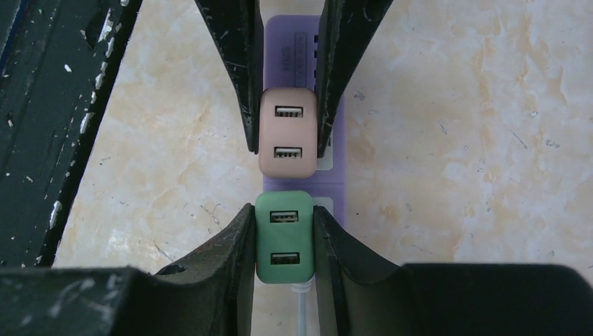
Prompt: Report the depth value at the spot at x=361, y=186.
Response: 20.9 cm

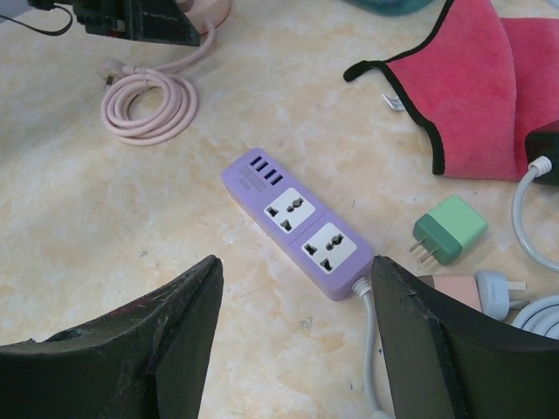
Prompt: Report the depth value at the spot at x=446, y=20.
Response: 39.2 cm

